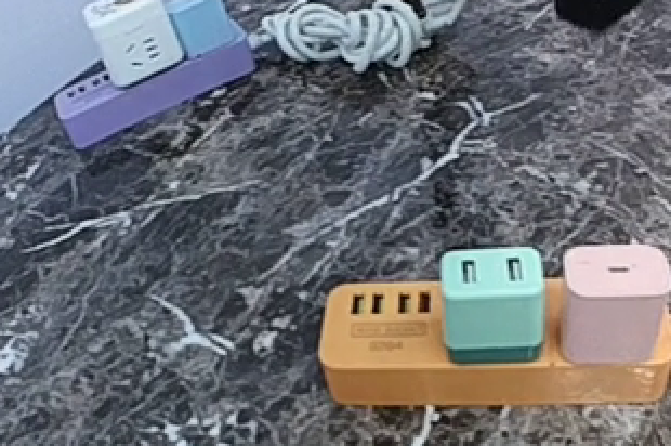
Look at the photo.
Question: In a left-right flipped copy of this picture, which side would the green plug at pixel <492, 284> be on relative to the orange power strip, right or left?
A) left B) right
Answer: A

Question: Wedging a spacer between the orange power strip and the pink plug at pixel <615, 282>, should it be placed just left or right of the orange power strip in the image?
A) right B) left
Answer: A

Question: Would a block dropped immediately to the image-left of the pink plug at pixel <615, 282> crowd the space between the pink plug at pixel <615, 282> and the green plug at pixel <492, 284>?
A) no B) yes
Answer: B

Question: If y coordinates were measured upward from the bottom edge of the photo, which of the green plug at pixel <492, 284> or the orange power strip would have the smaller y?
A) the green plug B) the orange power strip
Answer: B

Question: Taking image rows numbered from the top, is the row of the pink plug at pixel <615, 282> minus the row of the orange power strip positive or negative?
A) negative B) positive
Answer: A

